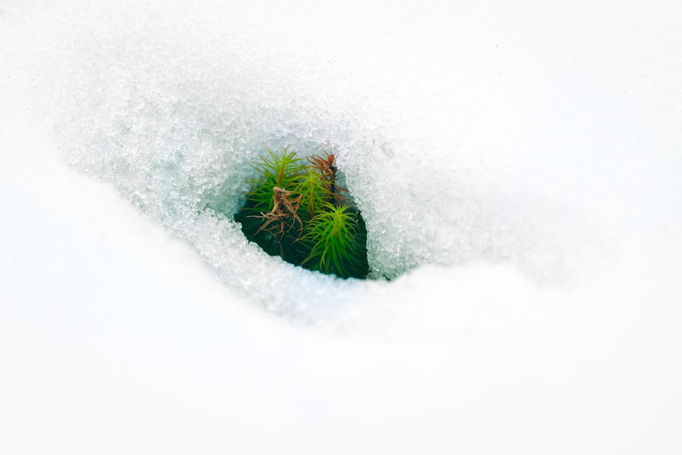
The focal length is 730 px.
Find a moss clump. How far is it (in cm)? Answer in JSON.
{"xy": [304, 214], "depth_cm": 27.9}
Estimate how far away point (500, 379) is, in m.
0.218
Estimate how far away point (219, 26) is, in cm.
28.2
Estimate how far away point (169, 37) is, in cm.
27.8
